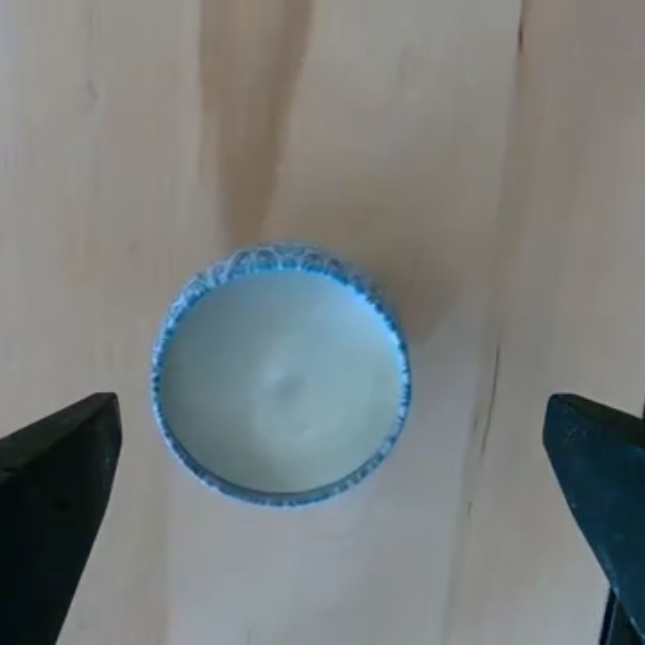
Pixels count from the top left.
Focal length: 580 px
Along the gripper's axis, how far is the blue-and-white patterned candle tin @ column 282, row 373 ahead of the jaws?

2.8 cm

